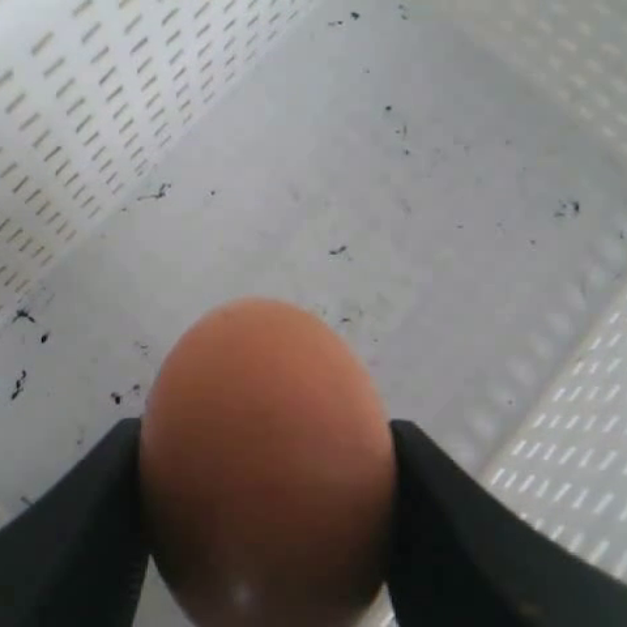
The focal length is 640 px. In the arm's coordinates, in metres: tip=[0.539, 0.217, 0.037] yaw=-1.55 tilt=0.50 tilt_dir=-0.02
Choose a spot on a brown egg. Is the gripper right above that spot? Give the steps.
Brown egg: pixel (265, 457)
Spot straight below the gripper: (270, 469)
Gap right in the image ≈ -0.002 m
Gap up in the image ≈ 0.005 m
Image right, in the arm's axes = (cos(yaw), sin(yaw)) = (cos(-1.55), sin(-1.55)) = (0.021, -1.000)
Image up, in the arm's axes = (-sin(yaw), cos(yaw)) = (1.000, 0.021)
Move = gap right · image right + gap up · image up = -0.002 · (0.021, -1.000) + 0.005 · (1.000, 0.021) = (0.005, 0.002) m
New position = tip + move = (0.539, 0.217) + (0.005, 0.002) = (0.544, 0.219) m
Distance to move = √(0.005² + 0.002²) = 0.005 m
Lined up (within 0.02 m)? 0.005 < 0.02, so yes
